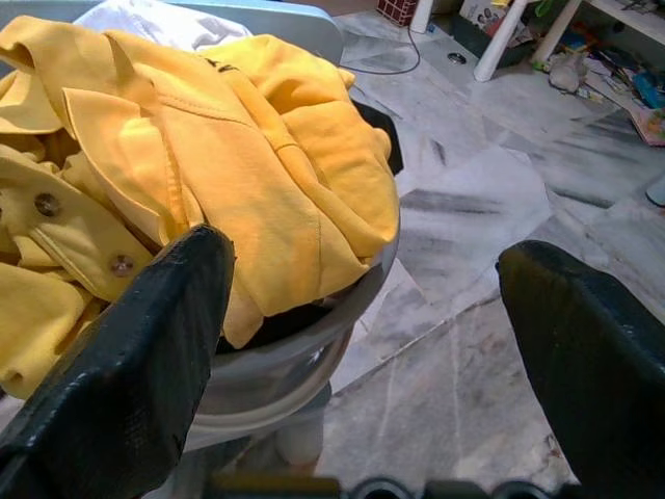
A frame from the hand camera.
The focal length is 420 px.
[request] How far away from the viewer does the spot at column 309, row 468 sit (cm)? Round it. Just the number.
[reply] 78
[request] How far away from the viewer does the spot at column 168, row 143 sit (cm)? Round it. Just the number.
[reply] 24
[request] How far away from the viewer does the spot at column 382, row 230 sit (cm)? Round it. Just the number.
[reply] 25
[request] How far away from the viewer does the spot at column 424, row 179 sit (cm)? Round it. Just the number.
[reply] 125
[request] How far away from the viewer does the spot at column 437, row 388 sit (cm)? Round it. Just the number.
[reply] 90
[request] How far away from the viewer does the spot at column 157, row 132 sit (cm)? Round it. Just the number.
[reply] 24
